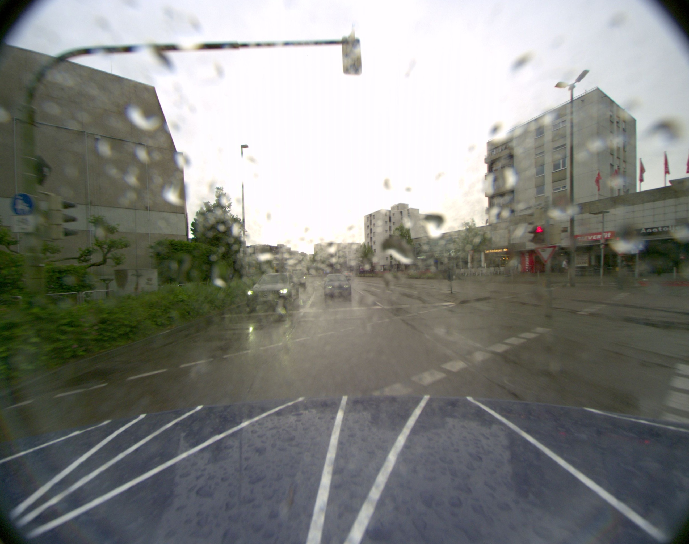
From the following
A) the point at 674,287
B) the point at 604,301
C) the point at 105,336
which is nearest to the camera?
the point at 105,336

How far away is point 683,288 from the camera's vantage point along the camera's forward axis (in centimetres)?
1304

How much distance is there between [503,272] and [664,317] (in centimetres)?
2928

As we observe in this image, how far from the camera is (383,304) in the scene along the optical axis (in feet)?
38.9

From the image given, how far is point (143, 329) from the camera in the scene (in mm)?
5944

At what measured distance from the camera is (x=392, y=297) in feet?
47.1

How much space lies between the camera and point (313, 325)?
7.58m

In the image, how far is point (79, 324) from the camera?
15.8ft

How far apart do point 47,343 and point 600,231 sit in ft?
125

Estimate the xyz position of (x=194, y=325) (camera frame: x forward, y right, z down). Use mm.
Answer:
(7784, -4869, 1628)

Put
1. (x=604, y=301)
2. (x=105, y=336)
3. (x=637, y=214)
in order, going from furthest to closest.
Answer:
(x=637, y=214)
(x=604, y=301)
(x=105, y=336)

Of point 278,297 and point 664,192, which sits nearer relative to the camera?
point 278,297

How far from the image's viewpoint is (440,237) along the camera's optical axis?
47158mm

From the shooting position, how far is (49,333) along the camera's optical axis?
13.7 feet

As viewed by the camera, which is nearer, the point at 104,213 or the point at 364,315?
the point at 364,315

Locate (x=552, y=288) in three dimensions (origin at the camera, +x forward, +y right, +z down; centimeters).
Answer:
(1515, 1291, 89)

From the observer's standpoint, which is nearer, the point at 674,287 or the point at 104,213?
the point at 674,287

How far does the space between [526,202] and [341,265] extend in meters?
48.1

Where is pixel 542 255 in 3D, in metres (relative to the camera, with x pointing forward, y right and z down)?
(7.06, 5.75, -0.55)

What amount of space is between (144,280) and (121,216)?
13197mm

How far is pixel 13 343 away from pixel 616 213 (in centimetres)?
3883

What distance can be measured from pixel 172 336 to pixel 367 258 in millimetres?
58442

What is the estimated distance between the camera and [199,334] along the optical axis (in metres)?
8.43
